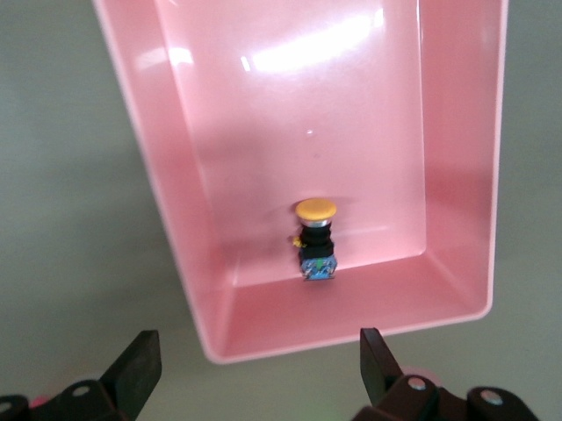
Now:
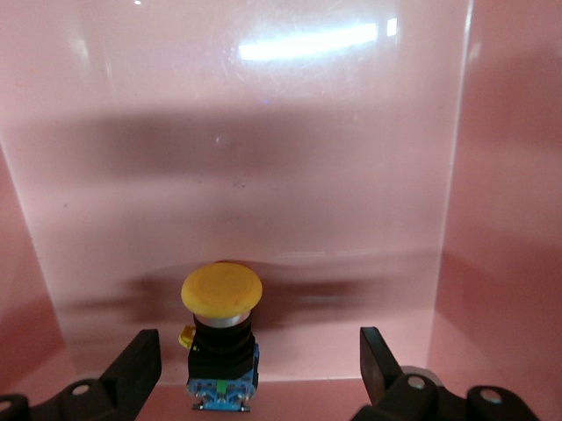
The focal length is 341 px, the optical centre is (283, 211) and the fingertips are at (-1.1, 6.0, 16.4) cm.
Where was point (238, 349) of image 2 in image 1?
[326, 241]
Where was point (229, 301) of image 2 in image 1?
[321, 211]
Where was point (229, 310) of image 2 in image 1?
[322, 216]
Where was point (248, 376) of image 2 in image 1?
[332, 256]
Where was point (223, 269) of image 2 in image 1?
[313, 200]
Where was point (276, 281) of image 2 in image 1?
[340, 207]
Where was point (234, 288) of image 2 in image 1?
[322, 206]
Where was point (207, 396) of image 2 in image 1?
[311, 271]
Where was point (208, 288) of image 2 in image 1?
[309, 208]
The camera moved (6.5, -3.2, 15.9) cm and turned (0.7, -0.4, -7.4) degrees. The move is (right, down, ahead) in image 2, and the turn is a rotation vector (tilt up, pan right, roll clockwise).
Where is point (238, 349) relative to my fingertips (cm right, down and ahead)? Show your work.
Same point in image 1: (326, 241)
Lens distortion: small
Without the rotation = (326, 241) rotated by (-0.7, 0.4, 7.4) degrees = (324, 251)
Parallax in y = 251 - 349 = -98 px
Pixels from centre = 251 - 211 = 40 px
Depth = (focal length * move down - pixels from centre * move ahead) / parallax = (341 * (-3.2) - 40 * 15.9) / (-98) = (-1091.2 - 636) / (-98) = -1727.2 / (-98) = 17.6 cm
Right of the camera = (x - centre x) * depth / focal length = (238 - 283) * 17.6 / 341 = -2.3 cm
Down from the camera = (y - centre y) * depth / focal length = (349 - 211) * 17.6 / 341 = 7.1 cm
From the fingertips = (right, down, depth) - fingertips = (-2.3, 7.1, 17.6) - (-1.1, 6.0, 16.4) = (-1.2, 1.1, 1.2) cm
Is that point where the fingertips would close? maybe
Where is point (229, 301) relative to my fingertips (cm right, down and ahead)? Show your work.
Same point in image 1: (321, 211)
Lens distortion: small
Without the rotation = (321, 211) rotated by (-0.7, 0.4, 7.4) degrees = (323, 220)
Parallax in x = 323 - 229 = 94 px
Pixels from centre = 323 - 283 = 40 px
Depth = (focal length * move right - pixels from centre * move ahead) / parallax = (341 * 6.5 - 40 * 15.9) / 94 = (2216.5 - 636) / 94 = 1580.5 / 94 = 16.8 cm
Right of the camera = (x - centre x) * depth / focal length = (229 - 283) * 16.8 / 341 = -2.7 cm
Down from the camera = (y - centre y) * depth / focal length = (301 - 211) * 16.8 / 341 = 4.4 cm
From the fingertips = (right, down, depth) - fingertips = (-2.7, 4.4, 16.8) - (-1.1, 6.0, 16.4) = (-1.6, -1.6, 0.4) cm
Is that point where the fingertips would close? maybe
